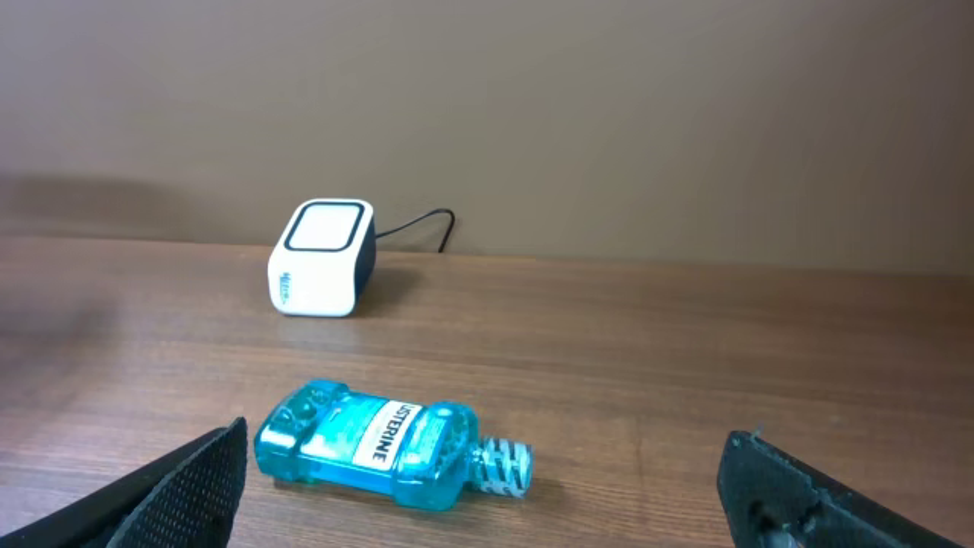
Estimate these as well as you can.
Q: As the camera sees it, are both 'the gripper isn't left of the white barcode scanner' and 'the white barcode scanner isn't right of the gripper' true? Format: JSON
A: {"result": "yes"}
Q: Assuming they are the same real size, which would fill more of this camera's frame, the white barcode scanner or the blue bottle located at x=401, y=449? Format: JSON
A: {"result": "the blue bottle"}
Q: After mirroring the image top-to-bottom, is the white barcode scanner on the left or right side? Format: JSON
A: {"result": "left"}
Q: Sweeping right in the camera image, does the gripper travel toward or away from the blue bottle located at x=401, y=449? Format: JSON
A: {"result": "away from"}
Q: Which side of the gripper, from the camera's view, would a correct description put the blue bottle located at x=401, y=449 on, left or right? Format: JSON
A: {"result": "left"}
